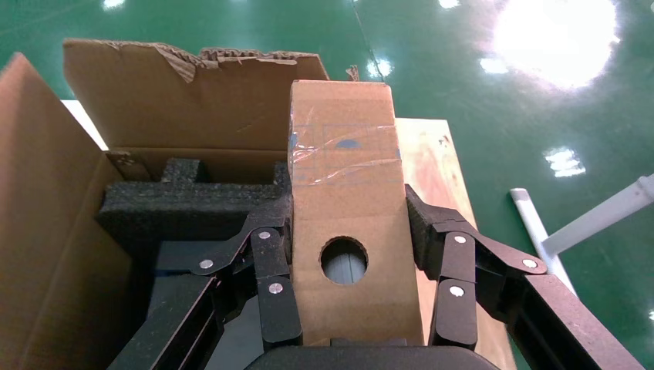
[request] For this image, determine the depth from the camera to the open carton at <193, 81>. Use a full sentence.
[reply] In this image, the depth of the open carton at <193, 81> is roughly 14.1 inches.
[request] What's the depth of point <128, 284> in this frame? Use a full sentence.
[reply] Looking through the camera, point <128, 284> is about 18.5 inches away.
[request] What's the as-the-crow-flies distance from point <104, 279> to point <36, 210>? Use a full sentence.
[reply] The distance separating point <104, 279> and point <36, 210> is roughly 5.5 inches.
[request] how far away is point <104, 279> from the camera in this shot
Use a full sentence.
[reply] Point <104, 279> has a depth from the camera of 16.1 inches.
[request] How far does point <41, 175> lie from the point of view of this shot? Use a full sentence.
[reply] The estimated depth of point <41, 175> from the camera is 12.3 inches.
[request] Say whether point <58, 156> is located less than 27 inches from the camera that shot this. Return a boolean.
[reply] true
